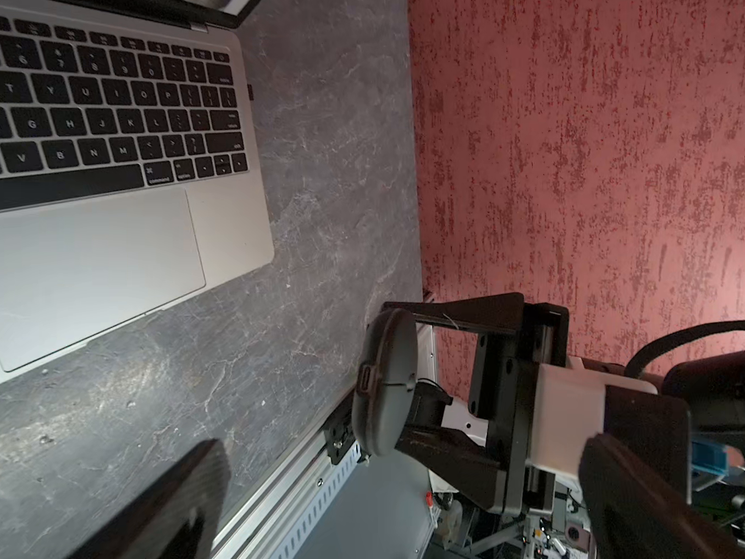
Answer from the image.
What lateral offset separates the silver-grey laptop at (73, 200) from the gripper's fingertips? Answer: left 22.2 centimeters
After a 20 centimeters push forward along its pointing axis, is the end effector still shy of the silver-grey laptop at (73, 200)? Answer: no
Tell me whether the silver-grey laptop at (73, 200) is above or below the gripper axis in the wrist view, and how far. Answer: up 0.1 centimeters
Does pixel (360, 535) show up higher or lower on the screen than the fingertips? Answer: lower
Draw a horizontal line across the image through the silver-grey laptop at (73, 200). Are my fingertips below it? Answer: yes
